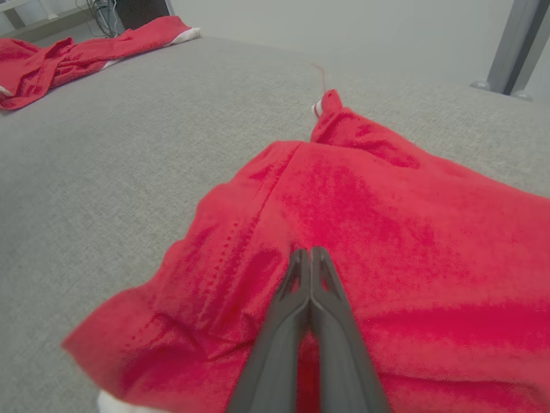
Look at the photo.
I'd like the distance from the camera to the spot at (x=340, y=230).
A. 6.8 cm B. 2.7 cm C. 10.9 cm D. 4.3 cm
C
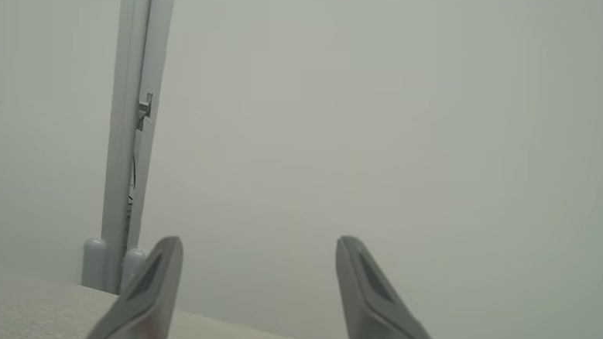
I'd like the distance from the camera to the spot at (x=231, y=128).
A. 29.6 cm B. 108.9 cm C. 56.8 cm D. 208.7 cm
C
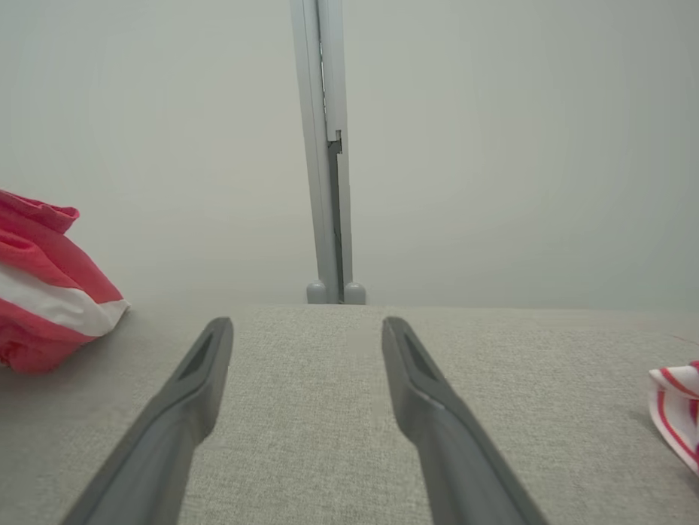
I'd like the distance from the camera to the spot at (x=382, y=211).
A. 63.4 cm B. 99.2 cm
A
